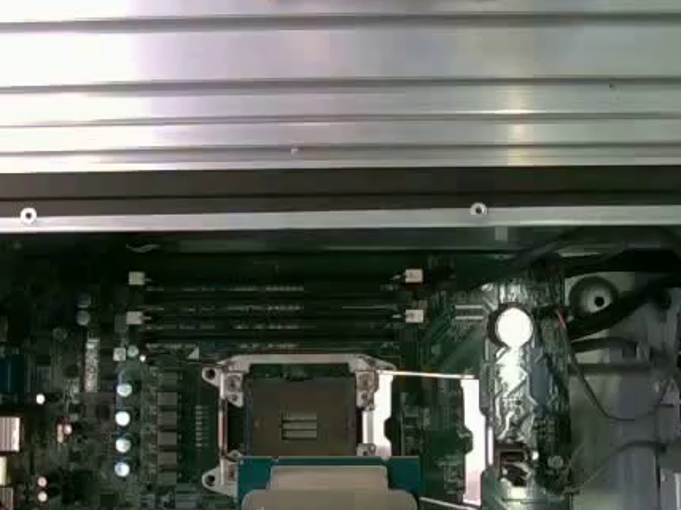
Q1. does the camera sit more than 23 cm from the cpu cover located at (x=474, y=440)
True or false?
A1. True.

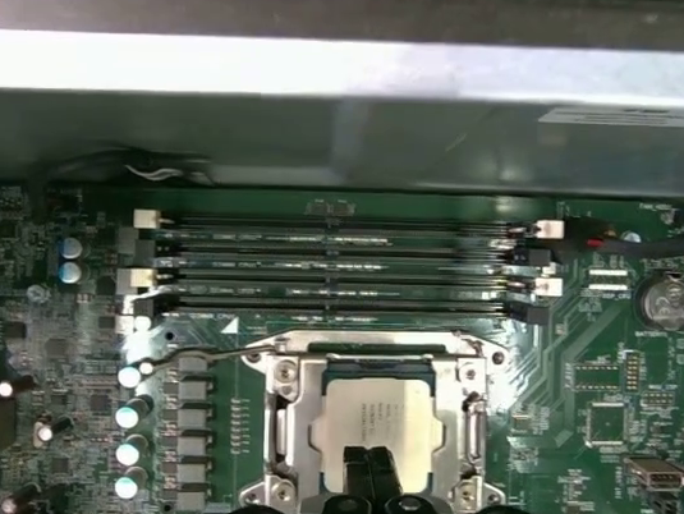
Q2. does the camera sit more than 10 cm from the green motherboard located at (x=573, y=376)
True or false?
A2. True.

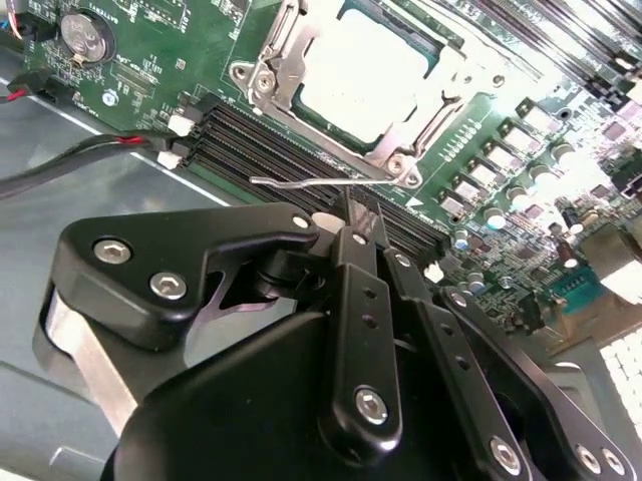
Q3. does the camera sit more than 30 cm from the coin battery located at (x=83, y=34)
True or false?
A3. False.

